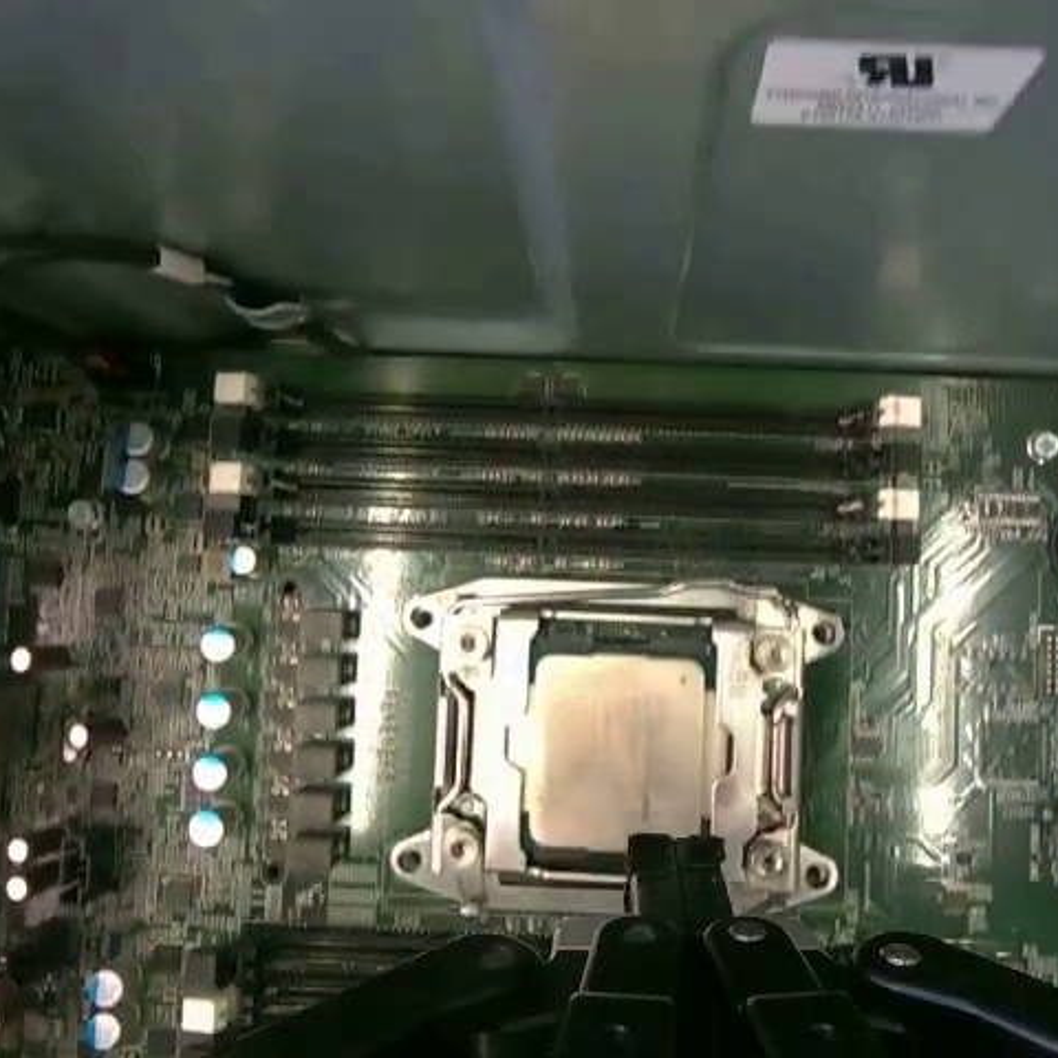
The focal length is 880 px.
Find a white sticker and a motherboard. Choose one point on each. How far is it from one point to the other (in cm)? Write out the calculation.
White sticker: pixel (900, 87), depth ≈ 10.0 cm
Motherboard: pixel (322, 660), depth ≈ 19.8 cm
Gap across the image ≈ 12.7 cm
Depth gap = 19.8 − 10.0 = 9.8 cm
Distance = √(gap across the image² + depth gap²) = √(12.7² + 9.8²) = 16.0 cm
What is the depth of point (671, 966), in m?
0.104
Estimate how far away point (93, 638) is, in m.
0.204
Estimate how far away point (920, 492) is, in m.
0.207
